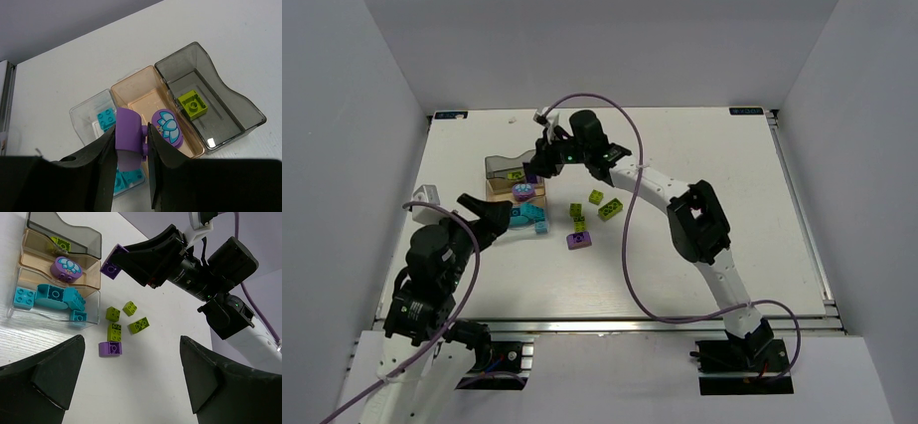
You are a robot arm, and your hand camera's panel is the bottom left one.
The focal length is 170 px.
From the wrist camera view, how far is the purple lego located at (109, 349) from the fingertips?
285 millimetres

